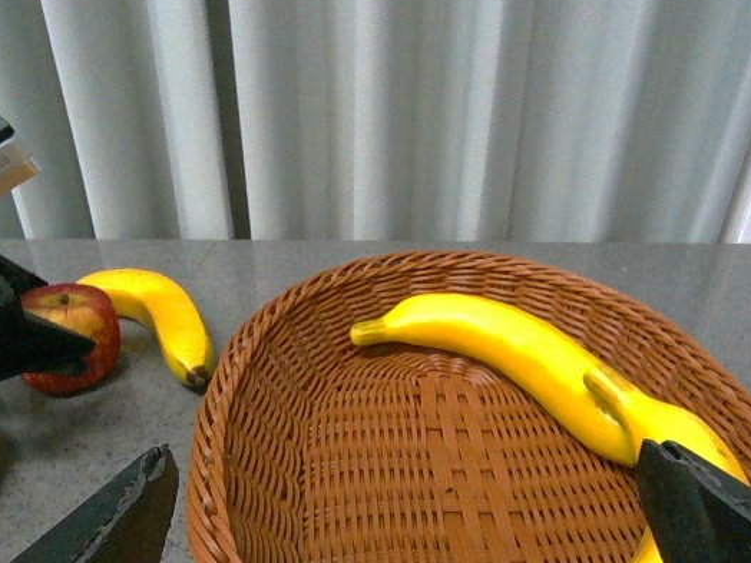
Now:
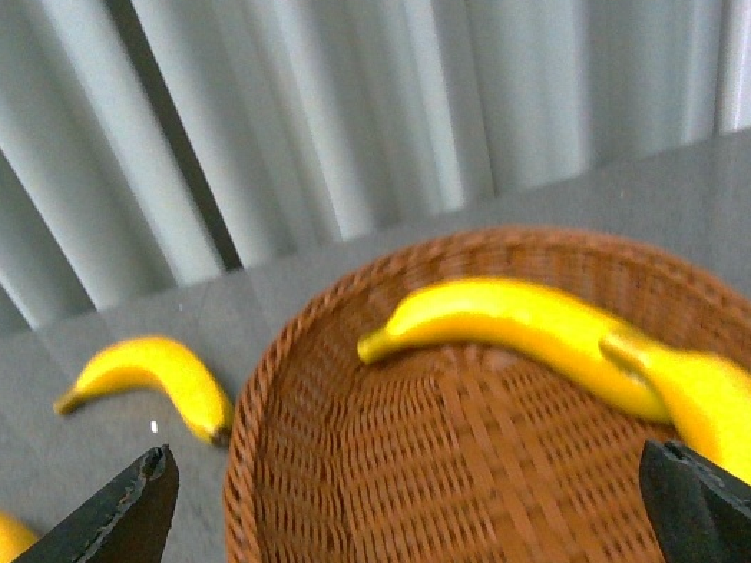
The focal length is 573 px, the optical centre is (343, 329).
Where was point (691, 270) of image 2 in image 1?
[680, 333]
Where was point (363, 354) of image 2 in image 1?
[355, 336]
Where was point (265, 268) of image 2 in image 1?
[273, 244]
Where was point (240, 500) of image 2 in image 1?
[212, 424]
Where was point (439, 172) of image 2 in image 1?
[460, 203]
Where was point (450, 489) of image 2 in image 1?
[410, 476]
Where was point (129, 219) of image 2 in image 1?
[154, 162]
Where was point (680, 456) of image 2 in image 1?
on the gripper
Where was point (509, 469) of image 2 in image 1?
[469, 472]
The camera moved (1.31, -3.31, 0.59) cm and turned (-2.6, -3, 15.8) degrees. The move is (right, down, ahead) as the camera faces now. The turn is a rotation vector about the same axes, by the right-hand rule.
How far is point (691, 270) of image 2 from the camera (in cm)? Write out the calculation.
Match in image 1: (680, 333)
Lens distortion: small
Corrected for the turn = (680, 333) rotated by (2.6, 3, -15.8) degrees = (707, 207)
Disparity in y = 207 - 270 = -63 px
Pixels from centre = 207 - 329 = -122 px
Depth = (focal length × move down - pixels from centre × move ahead) / disparity = (573 × (-3.31) - (-122) × 0.59) / (-63) = (-1896.63 - (-71.98)) / (-63) = -1824.65 / (-63) = 29.0 cm
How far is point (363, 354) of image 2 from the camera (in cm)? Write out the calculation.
Match in image 1: (355, 336)
Lens distortion: small
Corrected for the turn = (355, 336) rotated by (2.6, 3, -15.8) degrees = (383, 303)
Disparity in y = 303 - 354 = -51 px
Pixels from centre = 303 - 329 = -26 px
Depth = (focal length × move down - pixels from centre × move ahead) / disparity = (573 × (-3.31) - (-26) × 0.59) / (-51) = (-1896.63 - (-15.34)) / (-51) = -1881.29 / (-51) = 36.9 cm
